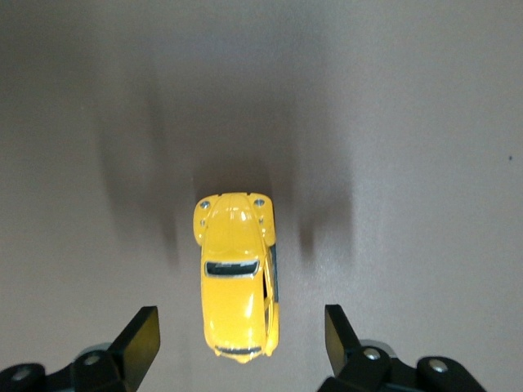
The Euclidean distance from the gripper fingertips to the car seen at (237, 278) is 1.1 inches.
